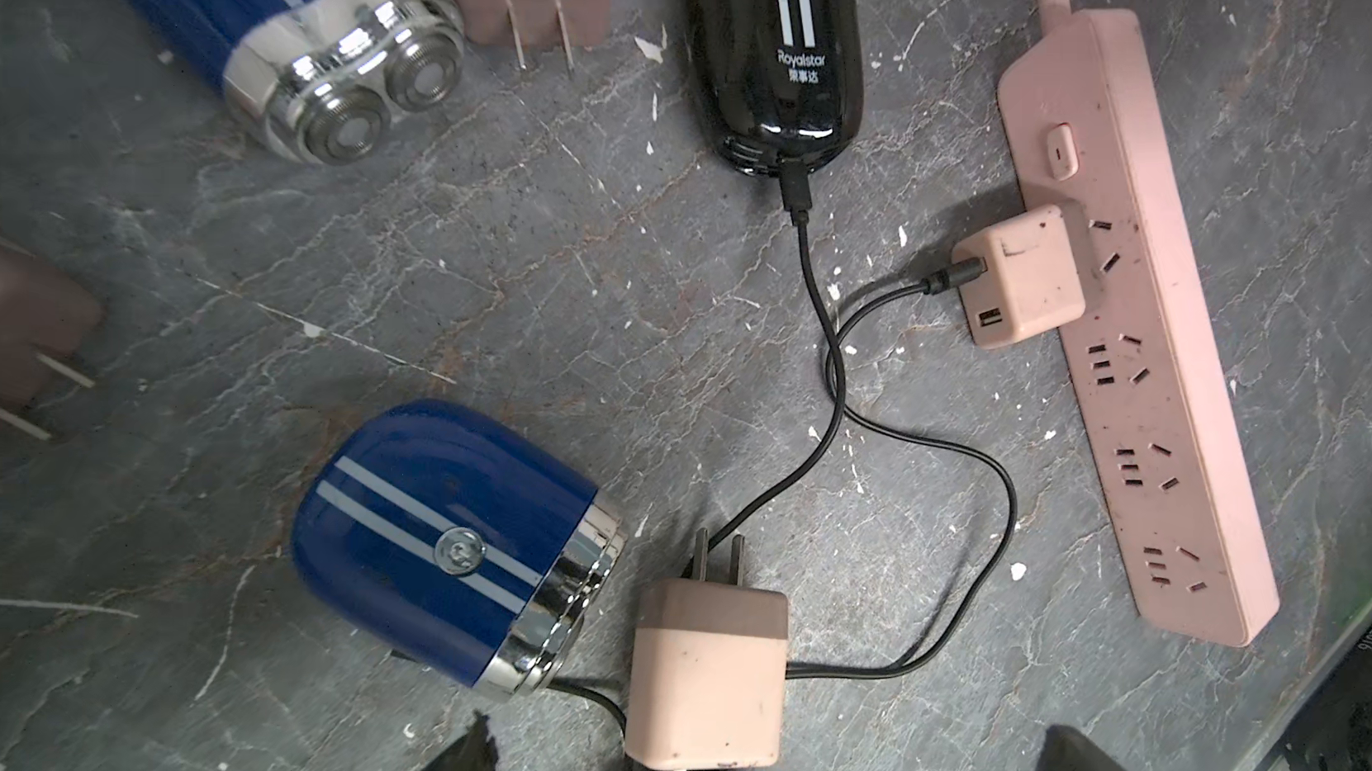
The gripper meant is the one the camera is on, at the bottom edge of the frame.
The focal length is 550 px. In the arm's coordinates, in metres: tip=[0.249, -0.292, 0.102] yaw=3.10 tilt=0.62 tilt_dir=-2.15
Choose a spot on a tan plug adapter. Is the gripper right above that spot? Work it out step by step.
Tan plug adapter: at (711, 650)
Where the gripper would land: (694, 670)
Offset right in the image: about 0.004 m
Offset up in the image: about 0.003 m
Image right, in the arm's axes = (cos(yaw), sin(yaw)) = (cos(3.10), sin(3.10)) = (-0.999, 0.042)
Image up, in the arm's axes = (-sin(yaw), cos(yaw)) = (-0.042, -0.999)
Move = offset right * image right + offset up * image up = 0.004 * (-0.999, 0.042) + 0.003 * (-0.042, -0.999) = (-0.004, -0.003) m
Goal = tip + move = (0.249, -0.292) + (-0.004, -0.003) = (0.245, -0.295) m
Length of the move = sqrt((-0.004)^2 + (-0.003)^2) = 0.005 m
Lined up (within 0.02 m)? 0.005 < 0.02, so yes
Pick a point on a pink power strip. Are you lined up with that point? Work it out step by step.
Pink power strip: at (1080, 107)
Where the gripper would land: (694, 670)
Offset right in the image: about 0.139 m
Offset up in the image: about 0.172 m
Image right, in the arm's axes = (cos(yaw), sin(yaw)) = (cos(3.10), sin(3.10)) = (-0.999, 0.042)
Image up, in the arm's axes = (-sin(yaw), cos(yaw)) = (-0.042, -0.999)
Move = offset right * image right + offset up * image up = 0.139 * (-0.999, 0.042) + 0.172 * (-0.042, -0.999) = (-0.146, -0.166) m
Goal = tip + move = (0.249, -0.292) + (-0.146, -0.166) = (0.103, -0.458) m
Length of the move = sqrt((-0.146)^2 + (-0.166)^2) = 0.221 m
Lined up (within 0.02 m)? 0.221 >= 0.02, so no
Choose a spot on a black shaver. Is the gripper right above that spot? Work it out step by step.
Black shaver: at (777, 49)
Where the gripper would land: (694, 670)
Offset right in the image: about 0.022 m
Offset up in the image: about 0.163 m
Image right, in the arm's axes = (cos(yaw), sin(yaw)) = (cos(3.10), sin(3.10)) = (-0.999, 0.042)
Image up, in the arm's axes = (-sin(yaw), cos(yaw)) = (-0.042, -0.999)
Move = offset right * image right + offset up * image up = 0.022 * (-0.999, 0.042) + 0.163 * (-0.042, -0.999) = (-0.029, -0.162) m
Goal = tip + move = (0.249, -0.292) + (-0.029, -0.162) = (0.220, -0.454) m
Length of the move = sqrt((-0.029)^2 + (-0.162)^2) = 0.165 m
Lined up (within 0.02 m)? 0.165 >= 0.02, so no
